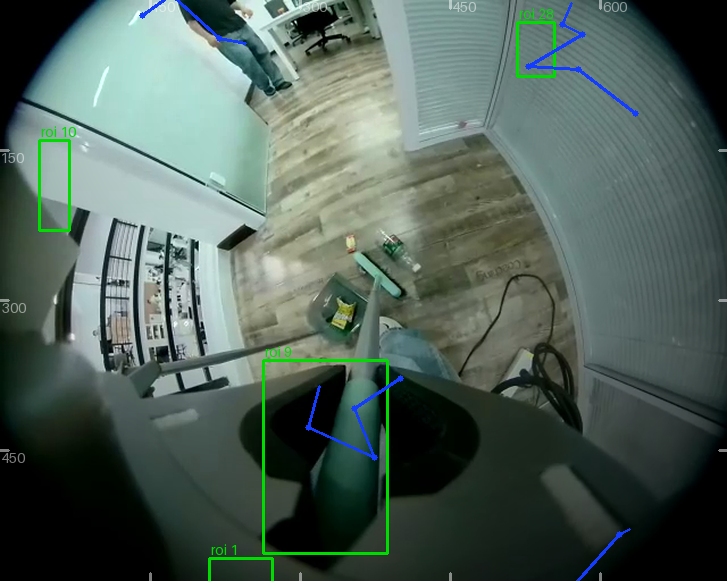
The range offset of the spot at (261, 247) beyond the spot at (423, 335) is 269 mm.
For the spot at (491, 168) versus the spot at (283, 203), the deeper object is the spot at (283, 203).
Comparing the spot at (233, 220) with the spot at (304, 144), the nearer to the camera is the spot at (233, 220).
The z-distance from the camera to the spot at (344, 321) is 712 mm.
